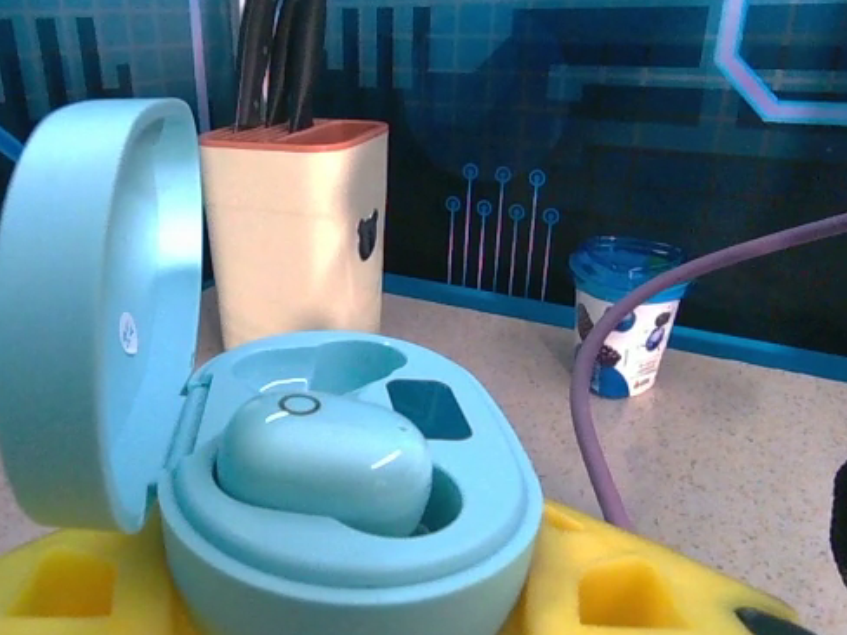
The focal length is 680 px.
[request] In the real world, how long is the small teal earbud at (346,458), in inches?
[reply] ~0.8 in.
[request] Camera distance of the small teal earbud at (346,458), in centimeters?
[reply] ~6.1 cm.
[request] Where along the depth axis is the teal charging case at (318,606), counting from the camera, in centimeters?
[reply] ~5.3 cm.
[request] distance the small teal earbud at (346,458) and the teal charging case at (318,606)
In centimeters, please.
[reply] ~1.3 cm.
